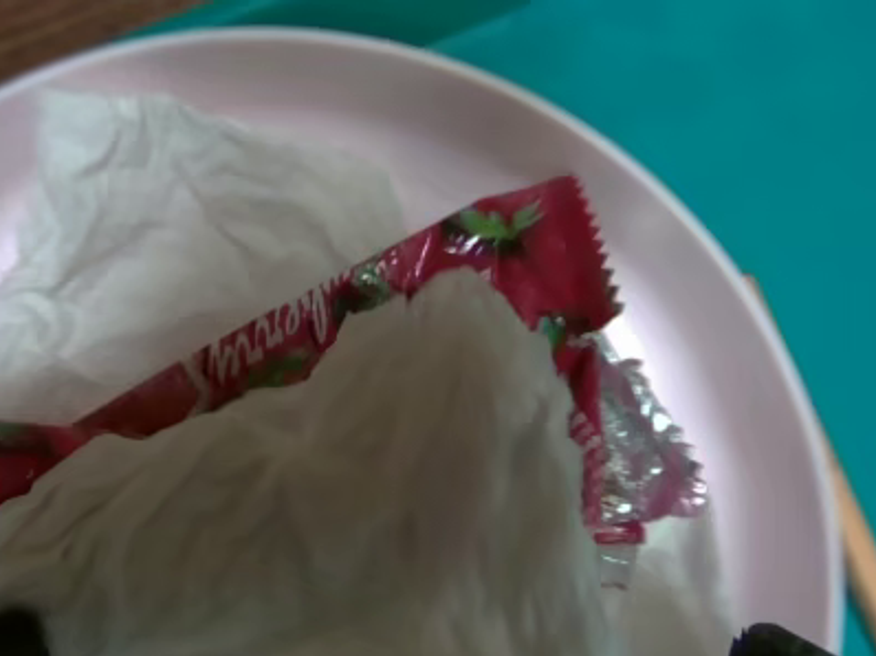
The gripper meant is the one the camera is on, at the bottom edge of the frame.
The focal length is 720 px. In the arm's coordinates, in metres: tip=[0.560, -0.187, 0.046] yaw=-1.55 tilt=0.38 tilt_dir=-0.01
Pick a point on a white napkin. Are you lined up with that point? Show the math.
White napkin: pixel (196, 219)
Where the gripper would land: (384, 643)
Error right in the image ~ -0.032 m
Error up in the image ~ 0.062 m
Image right, in the arm's axes = (cos(yaw), sin(yaw)) = (cos(-1.55), sin(-1.55)) = (0.021, -1.000)
Image up, in the arm's axes = (-sin(yaw), cos(yaw)) = (1.000, 0.021)
Move = error right * image right + error up * image up = -0.032 * (0.021, -1.000) + 0.062 * (1.000, 0.021) = (0.061, 0.033) m
Goal = tip + move = (0.560, -0.187) + (0.061, 0.033) = (0.621, -0.154) m
Distance to move = sqrt(0.061**2 + 0.033**2) = 0.069 m
Lined up (within 0.02 m)? 0.069 >= 0.02, so no
